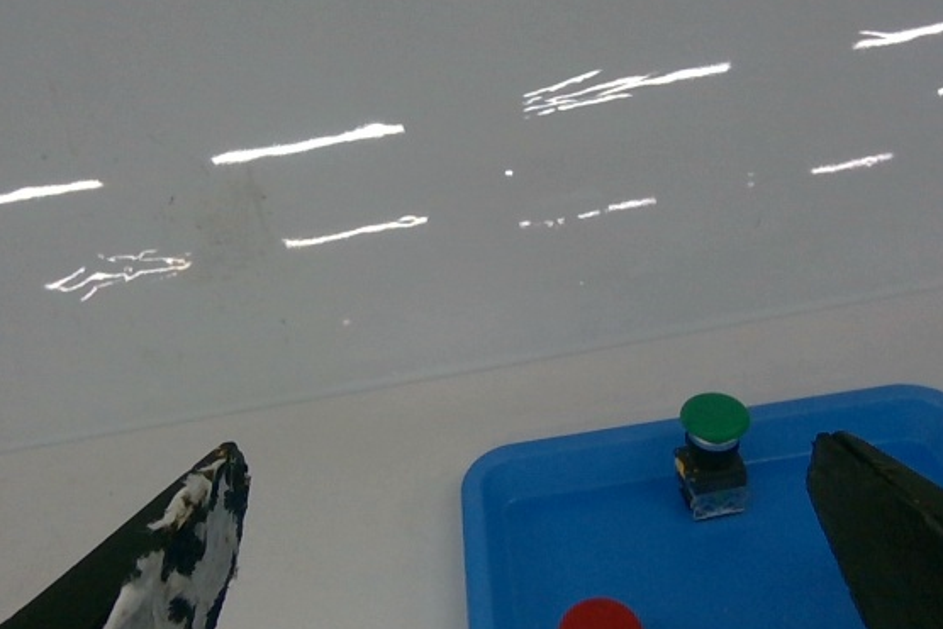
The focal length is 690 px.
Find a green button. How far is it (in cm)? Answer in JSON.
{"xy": [713, 416], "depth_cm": 39.2}
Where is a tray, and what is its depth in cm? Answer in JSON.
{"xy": [572, 517], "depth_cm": 43.8}
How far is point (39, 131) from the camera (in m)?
0.557
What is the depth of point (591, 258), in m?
0.588
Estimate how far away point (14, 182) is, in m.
0.567
